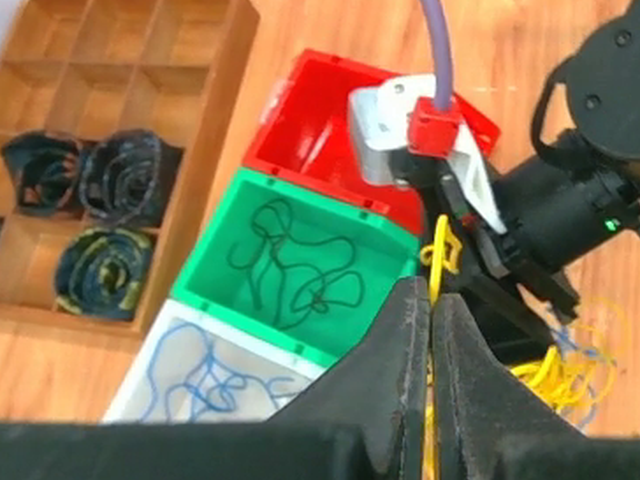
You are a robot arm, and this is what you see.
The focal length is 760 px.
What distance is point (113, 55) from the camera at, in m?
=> 0.824 metres from the camera.
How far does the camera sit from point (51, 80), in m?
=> Depth: 0.846 metres.
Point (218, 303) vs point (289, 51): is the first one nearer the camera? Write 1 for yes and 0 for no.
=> 1
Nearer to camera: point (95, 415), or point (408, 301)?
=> Point (408, 301) is the nearer one.
